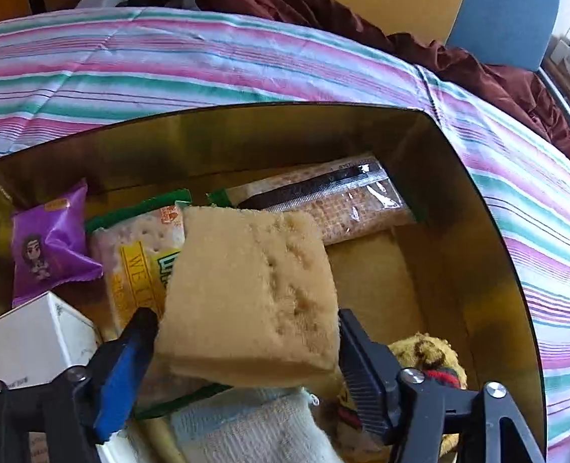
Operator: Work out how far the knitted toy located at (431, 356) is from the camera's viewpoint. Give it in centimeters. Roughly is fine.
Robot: 10cm
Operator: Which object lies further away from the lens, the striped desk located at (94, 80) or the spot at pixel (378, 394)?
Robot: The striped desk located at (94, 80)
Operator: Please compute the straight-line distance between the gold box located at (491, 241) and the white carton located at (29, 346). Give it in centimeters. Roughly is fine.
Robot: 22cm
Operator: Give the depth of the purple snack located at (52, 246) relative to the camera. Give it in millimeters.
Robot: 114mm
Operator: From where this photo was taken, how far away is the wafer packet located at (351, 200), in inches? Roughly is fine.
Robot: 7in
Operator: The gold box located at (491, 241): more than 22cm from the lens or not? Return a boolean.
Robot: False
